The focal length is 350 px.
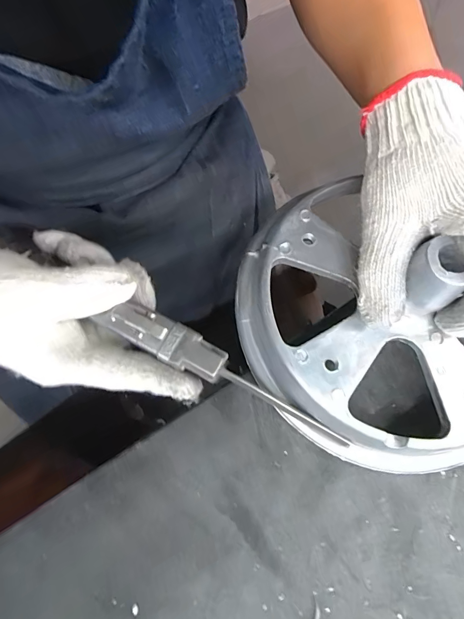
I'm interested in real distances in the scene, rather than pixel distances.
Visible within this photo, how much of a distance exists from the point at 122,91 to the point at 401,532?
0.307 m

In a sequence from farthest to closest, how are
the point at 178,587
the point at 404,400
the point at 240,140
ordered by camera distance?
the point at 240,140 > the point at 404,400 > the point at 178,587

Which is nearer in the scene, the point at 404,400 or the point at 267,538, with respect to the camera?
the point at 267,538

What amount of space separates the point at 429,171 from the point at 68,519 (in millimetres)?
282

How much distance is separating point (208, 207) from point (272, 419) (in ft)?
0.769

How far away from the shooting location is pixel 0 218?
31.4cm

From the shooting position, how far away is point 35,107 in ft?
0.662

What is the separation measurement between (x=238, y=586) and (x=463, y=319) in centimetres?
19.6

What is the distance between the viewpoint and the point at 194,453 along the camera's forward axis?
0.223m

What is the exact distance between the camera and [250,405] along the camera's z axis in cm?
23.4

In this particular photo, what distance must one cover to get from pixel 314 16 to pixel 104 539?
0.389 metres

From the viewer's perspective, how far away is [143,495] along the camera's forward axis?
0.215 metres

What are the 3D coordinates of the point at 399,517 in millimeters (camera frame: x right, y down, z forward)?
(102, 126, 215)

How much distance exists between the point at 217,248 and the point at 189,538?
0.279 metres

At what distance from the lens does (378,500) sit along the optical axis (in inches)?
8.60

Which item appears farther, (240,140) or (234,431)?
(240,140)

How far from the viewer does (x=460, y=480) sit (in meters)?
0.223

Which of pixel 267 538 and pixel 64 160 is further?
pixel 64 160

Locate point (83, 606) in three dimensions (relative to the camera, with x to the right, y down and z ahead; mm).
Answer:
(-82, 164, 196)

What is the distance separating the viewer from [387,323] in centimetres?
20.3

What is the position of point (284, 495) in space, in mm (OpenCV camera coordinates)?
(32, 114, 218)

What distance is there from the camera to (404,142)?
201 millimetres

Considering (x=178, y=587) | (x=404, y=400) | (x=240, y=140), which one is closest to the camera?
(x=178, y=587)
